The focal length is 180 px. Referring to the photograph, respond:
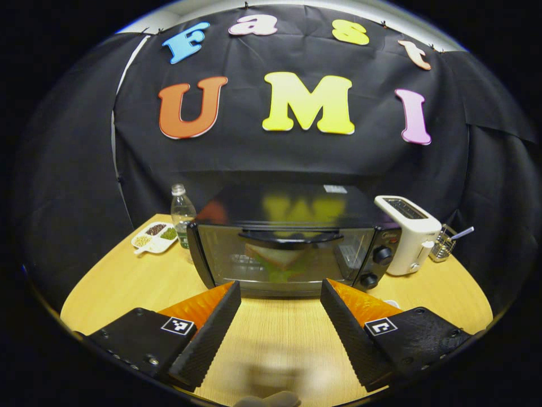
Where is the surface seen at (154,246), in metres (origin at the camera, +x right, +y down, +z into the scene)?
(-0.336, 0.135, 0.427)

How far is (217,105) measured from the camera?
561mm

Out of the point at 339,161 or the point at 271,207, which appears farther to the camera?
the point at 339,161

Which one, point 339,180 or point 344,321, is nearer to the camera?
point 344,321

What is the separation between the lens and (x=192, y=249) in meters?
0.254

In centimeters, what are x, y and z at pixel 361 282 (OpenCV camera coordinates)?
(15.8, 15.9, 26.1)

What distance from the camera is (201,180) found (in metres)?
0.646

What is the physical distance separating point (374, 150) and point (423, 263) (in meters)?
0.476

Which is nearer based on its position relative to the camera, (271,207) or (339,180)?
(271,207)

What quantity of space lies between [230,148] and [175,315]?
61.8cm

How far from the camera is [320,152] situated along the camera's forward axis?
0.593m

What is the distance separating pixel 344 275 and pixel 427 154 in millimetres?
713

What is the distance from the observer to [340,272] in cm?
26.4

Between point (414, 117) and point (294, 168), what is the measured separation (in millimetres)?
574

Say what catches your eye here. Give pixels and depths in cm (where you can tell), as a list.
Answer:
- sandwich [279, 262]: 26.8 cm
- black electric oven [286, 239]: 22.6 cm
- bottle [182, 215]: 35.6 cm
- white toaster [408, 233]: 27.9 cm
- wire rack [444, 249]

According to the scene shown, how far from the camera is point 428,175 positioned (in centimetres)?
56.0

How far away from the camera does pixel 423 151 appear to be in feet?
1.725

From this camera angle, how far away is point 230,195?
348 millimetres
